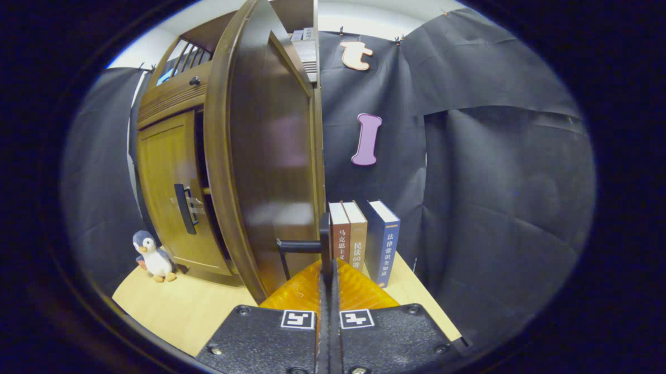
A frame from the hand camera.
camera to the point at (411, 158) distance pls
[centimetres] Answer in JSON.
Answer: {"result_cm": 94.1}
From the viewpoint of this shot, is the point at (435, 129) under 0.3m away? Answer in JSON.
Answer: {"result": false}
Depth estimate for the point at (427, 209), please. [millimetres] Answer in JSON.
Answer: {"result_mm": 925}
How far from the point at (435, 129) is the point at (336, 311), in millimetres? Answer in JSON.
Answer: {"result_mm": 972}
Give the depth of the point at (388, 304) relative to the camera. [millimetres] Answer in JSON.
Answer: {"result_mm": 70}
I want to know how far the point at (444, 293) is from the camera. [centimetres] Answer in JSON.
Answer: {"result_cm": 62.0}
